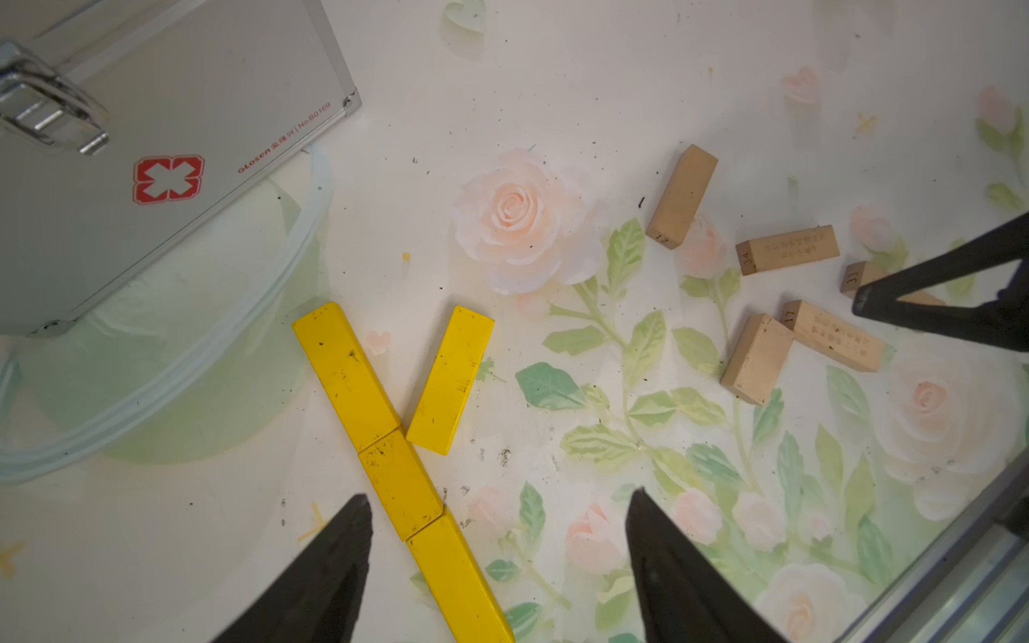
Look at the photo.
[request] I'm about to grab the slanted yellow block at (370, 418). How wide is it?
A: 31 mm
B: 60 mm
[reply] A: 31 mm
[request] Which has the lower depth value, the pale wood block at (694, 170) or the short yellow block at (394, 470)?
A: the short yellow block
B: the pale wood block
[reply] A: the short yellow block
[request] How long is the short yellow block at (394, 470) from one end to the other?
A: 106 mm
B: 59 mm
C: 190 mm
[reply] B: 59 mm
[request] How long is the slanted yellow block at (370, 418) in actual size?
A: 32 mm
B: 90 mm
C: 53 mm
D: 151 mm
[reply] B: 90 mm
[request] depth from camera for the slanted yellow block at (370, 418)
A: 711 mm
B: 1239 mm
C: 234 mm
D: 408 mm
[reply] C: 234 mm
